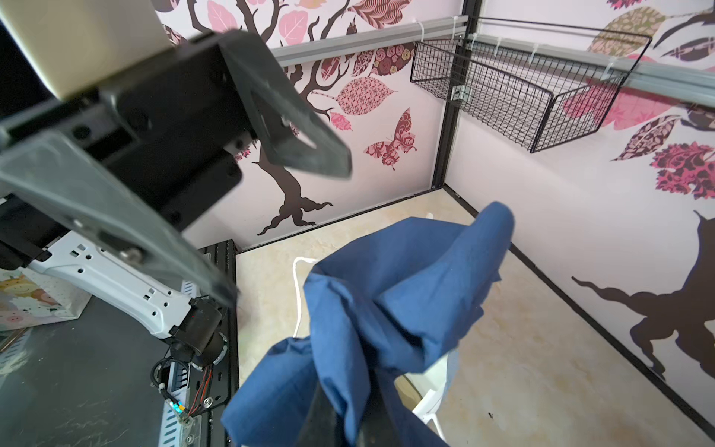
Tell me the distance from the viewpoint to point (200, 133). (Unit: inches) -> Roughly 5.5 inches.
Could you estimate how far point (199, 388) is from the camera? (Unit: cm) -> 47.5 centimeters or so.
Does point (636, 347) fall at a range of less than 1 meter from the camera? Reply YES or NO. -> YES
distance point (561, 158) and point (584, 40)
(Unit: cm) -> Roughly 20.5 centimeters.
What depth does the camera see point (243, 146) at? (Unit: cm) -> Estimated at 16.7 centimeters.
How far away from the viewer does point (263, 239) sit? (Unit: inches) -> Approximately 32.1 inches.
